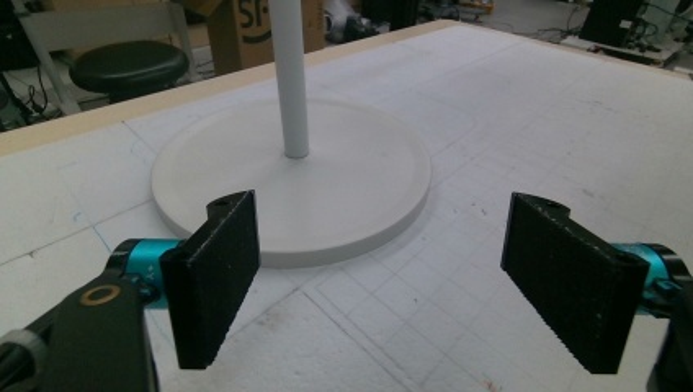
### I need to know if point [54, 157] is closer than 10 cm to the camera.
No.

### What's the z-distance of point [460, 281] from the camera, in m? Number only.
0.204

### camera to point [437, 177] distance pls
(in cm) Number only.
28.4

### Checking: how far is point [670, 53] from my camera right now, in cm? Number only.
246.3

